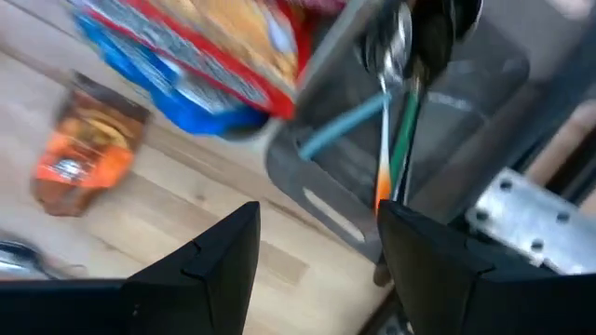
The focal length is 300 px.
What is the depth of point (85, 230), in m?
0.308
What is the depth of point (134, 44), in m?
0.145
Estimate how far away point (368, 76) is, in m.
0.246
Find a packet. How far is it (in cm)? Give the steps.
Position in the image: (86, 159)
Endpoints: (59, 215), (116, 92)
Span in pixels = √((116 − 59)² + (215 − 92)²) = 136 px
Real span ≈ 11.9 cm
Depth = focal length × real span ÷ span in pixels = 300 × 11.9 ÷ 136 = 26.2 cm
